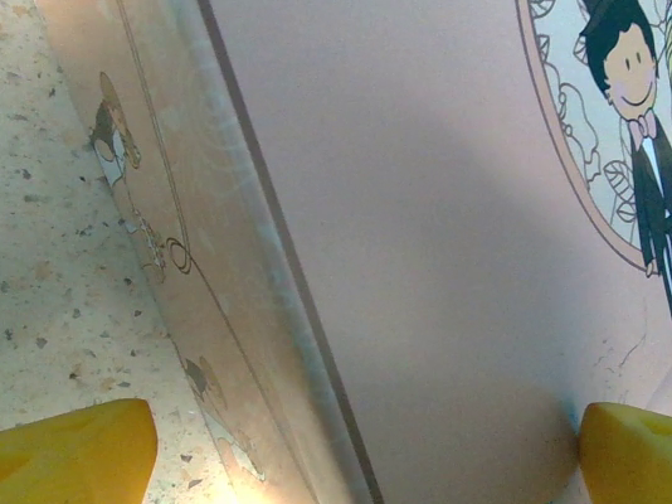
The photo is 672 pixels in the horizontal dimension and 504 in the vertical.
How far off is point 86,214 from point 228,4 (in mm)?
86

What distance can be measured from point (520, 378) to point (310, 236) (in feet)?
0.154

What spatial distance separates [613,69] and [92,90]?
0.110 metres

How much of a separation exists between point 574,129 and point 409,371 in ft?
0.195

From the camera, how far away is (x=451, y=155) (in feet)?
0.246

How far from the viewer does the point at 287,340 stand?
0.064 m

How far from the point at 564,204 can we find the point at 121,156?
89mm

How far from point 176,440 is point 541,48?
5.04 inches

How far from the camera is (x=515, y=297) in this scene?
0.269 feet

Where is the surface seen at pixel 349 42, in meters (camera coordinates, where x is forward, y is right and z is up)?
(0.066, 0.002, 0.028)

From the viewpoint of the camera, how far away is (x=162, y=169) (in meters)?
0.081

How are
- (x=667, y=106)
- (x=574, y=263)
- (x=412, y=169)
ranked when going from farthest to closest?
(x=667, y=106) → (x=574, y=263) → (x=412, y=169)

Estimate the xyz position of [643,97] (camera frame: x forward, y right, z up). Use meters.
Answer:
(0.109, 0.071, 0.036)

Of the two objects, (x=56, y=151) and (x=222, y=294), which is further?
(x=56, y=151)

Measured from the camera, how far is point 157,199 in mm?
90

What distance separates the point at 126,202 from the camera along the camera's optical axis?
0.114 meters

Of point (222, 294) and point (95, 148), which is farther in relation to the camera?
point (95, 148)

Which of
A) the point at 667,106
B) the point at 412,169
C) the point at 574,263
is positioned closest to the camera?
the point at 412,169

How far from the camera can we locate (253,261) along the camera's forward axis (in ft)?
0.208

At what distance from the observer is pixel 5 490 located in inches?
2.47

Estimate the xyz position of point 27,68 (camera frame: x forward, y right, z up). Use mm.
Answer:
(119, -74, 44)

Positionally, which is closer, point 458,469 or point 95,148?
point 458,469

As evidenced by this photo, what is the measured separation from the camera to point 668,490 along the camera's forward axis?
6.5cm
